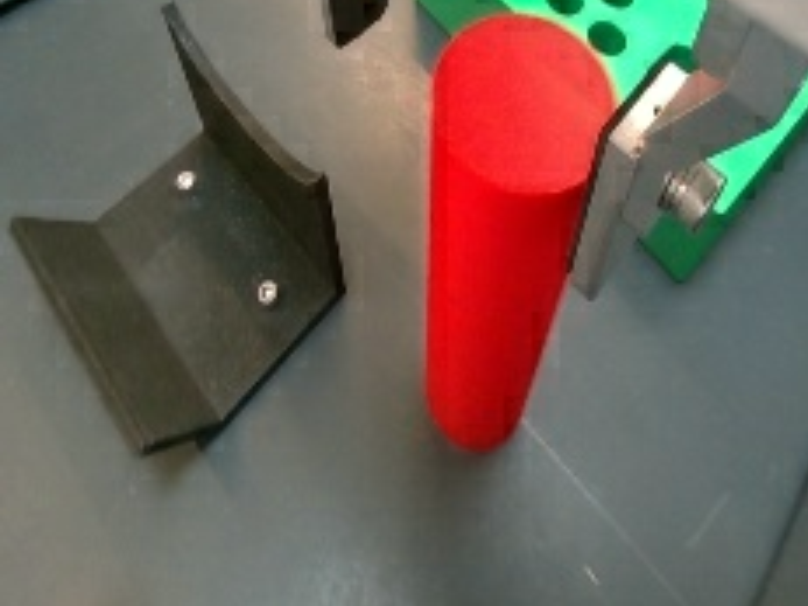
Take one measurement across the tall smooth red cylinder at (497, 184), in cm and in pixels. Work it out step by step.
Actual span: about 14.4 cm
Endpoints: (434, 413), (543, 22)
Apparent span = sqrt((543 - 434)^2 + (413 - 22)^2) = 406 px
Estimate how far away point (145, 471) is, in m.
0.24
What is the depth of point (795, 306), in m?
0.29
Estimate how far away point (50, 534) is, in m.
0.23
